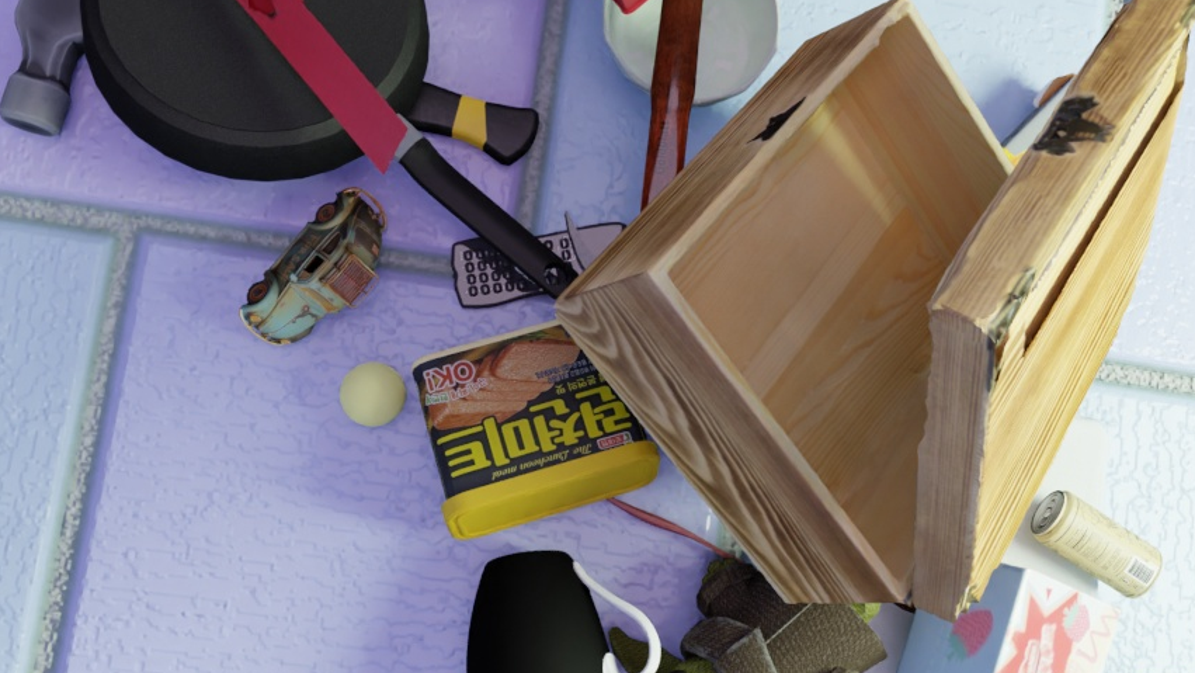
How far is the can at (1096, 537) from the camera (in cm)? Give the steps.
Edges: (1036, 505), (1155, 581)
Physical span parallel to the image plane ~ 9.2 cm
Span in pixels = sqrt((1155 - 1036)**2 + (581 - 505)**2) = 141 px
Focal length ~ 1290 px
Distance = focal length * physical span / span in pixels = 1290 * 9.2 / 141 = 84.2 cm
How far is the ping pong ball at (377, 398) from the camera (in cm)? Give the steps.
Edges: (338, 394), (407, 394)
Physical span parallel to the image plane ~ 4.3 cm
Span in pixels = 407 - 338 = 69 px
Distance = focal length * physical span / span in pixels = 1290 * 4.3 / 69 = 80.4 cm
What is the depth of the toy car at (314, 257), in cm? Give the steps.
Edges: (379, 204), (261, 339)
Physical span parallel to the image plane ~ 11.0 cm
Span in pixels = sqrt((379 - 261)**2 + (339 - 204)**2) = 179 px
Distance = focal length * physical span / span in pixels = 1290 * 11.0 / 179 = 79.3 cm
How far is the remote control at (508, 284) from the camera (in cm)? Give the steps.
Edges: (450, 259), (625, 228)
Physical span parallel to the image plane ~ 11.6 cm
Span in pixels = sqrt((625 - 450)**2 + (259 - 228)**2) = 178 px
Distance = focal length * physical span / span in pixels = 1290 * 11.6 / 178 = 84.1 cm
